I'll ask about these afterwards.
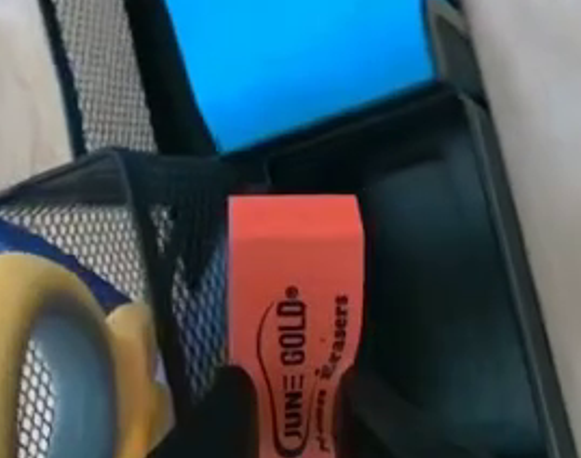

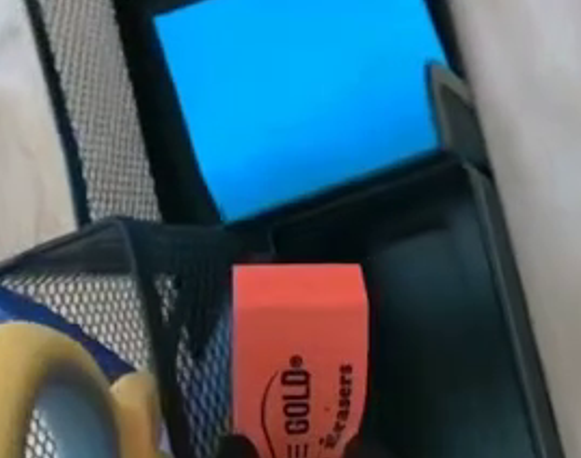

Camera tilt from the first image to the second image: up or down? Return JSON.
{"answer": "up"}
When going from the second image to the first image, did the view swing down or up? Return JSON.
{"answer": "down"}
